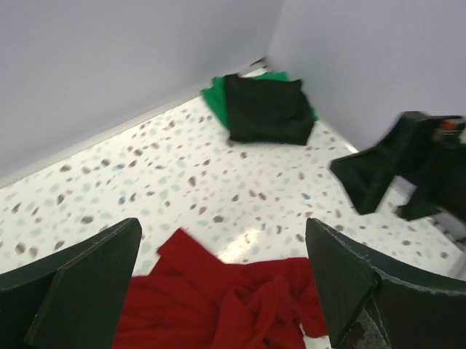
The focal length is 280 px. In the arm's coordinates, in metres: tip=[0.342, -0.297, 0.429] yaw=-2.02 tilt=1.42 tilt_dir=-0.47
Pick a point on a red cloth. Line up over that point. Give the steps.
Red cloth: pixel (196, 301)
Spot straight below the gripper: (192, 316)
Error right in the picture: about 0.005 m
Error up in the picture: about 0.025 m
Picture right, in the arm's axes = (cos(yaw), sin(yaw)) = (cos(-2.02), sin(-2.02)) = (-0.434, -0.901)
Picture up, in the arm's axes = (-sin(yaw), cos(yaw)) = (0.901, -0.434)
Move = error right * picture right + error up * picture up = 0.005 * (-0.434, -0.901) + 0.025 * (0.901, -0.434) = (0.020, -0.015) m
Target = tip + move = (0.342, -0.297) + (0.020, -0.015) = (0.362, -0.312) m
Distance to move = sqrt(0.020^2 + (-0.015)^2) = 0.025 m
Lined up already (within 0.02 m)? 0.025 >= 0.02, so no
